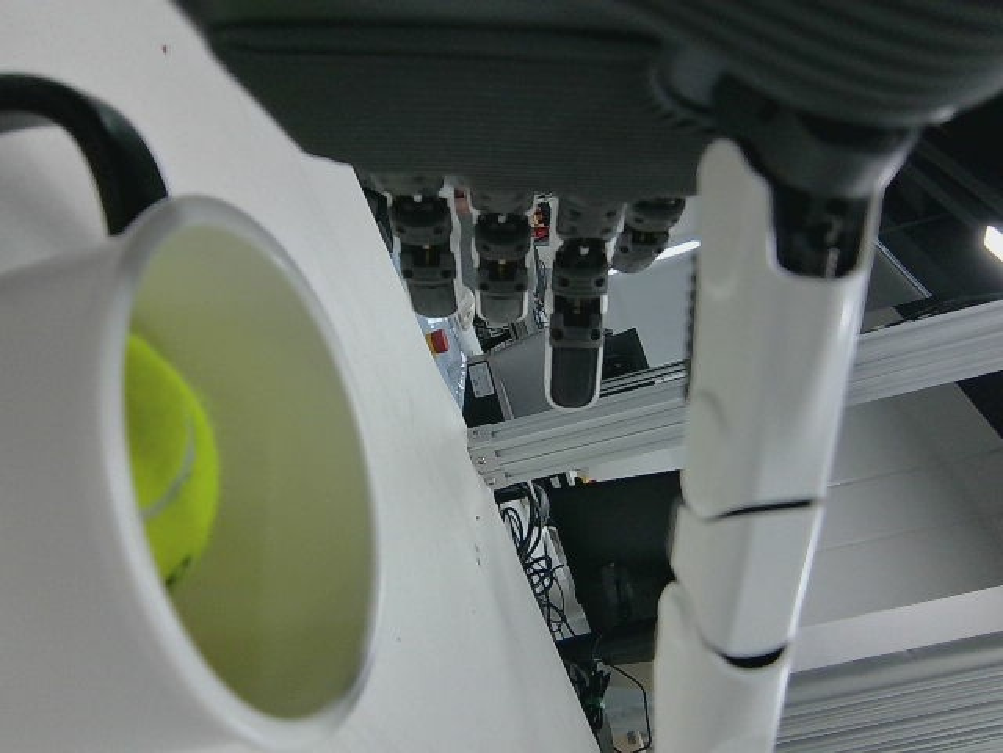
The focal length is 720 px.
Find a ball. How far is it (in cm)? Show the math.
Location: (165, 471)
Edges: (162, 356), (187, 566)
Size in pixels = √((187 − 162)² + (566 − 356)²) = 211 px
True size ≈ 4.6 cm
Distance from the camera = focal length × true size ÷ size in pixels = 720 × 4.6 ÷ 211 = 15.7 cm
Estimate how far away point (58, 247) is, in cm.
21.2
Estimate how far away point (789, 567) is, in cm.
9.1
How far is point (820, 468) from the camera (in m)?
0.086
